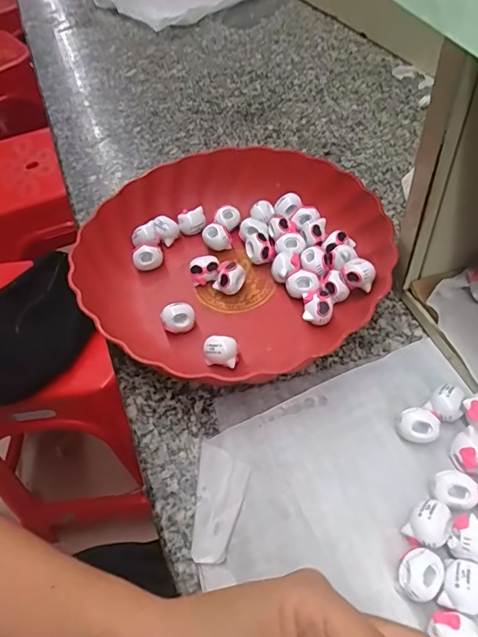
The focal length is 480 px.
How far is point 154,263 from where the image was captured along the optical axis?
0.43 meters

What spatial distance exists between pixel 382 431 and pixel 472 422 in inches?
2.14

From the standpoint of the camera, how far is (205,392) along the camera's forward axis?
35.1 centimetres

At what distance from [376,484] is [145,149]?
1.535ft

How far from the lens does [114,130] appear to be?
2.059ft

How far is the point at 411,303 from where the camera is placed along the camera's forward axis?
1.247ft

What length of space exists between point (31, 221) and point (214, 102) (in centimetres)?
56.6

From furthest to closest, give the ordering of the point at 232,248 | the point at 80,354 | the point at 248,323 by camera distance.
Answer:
the point at 80,354
the point at 232,248
the point at 248,323

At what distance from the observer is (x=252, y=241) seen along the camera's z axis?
0.42 metres

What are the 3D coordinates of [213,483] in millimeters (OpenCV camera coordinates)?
(-16, 102, 299)

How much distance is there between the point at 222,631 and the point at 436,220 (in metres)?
0.28

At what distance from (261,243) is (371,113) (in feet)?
1.00

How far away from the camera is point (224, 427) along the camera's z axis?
331mm

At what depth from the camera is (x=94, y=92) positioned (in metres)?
0.73

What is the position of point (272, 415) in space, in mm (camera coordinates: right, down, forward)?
(22, 66, 328)

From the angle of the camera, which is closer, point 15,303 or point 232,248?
point 232,248

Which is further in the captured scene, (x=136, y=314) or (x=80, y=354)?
(x=80, y=354)

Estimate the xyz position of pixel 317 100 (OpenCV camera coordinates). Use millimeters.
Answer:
(104, -289, 641)

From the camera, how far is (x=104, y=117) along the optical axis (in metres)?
0.66

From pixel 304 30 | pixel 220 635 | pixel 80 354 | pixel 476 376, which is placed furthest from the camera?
pixel 304 30

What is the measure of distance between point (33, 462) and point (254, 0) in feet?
3.70

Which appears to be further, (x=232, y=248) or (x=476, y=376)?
(x=232, y=248)

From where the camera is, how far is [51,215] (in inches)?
41.23
